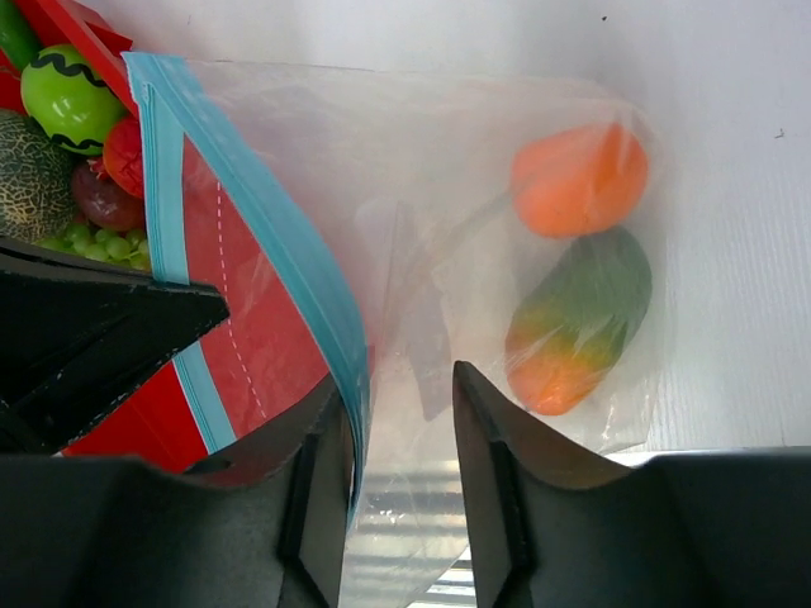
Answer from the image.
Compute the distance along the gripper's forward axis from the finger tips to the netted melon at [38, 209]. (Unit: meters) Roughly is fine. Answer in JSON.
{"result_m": 0.23}
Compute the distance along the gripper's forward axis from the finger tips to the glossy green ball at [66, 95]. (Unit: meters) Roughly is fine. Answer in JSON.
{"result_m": 0.28}
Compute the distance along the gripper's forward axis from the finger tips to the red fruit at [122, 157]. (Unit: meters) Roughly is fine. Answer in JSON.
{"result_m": 0.24}
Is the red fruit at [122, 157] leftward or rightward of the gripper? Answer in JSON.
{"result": "left"}
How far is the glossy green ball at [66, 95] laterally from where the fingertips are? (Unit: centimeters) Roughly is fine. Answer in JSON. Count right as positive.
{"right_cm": -25}
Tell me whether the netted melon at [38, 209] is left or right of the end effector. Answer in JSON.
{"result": "left"}
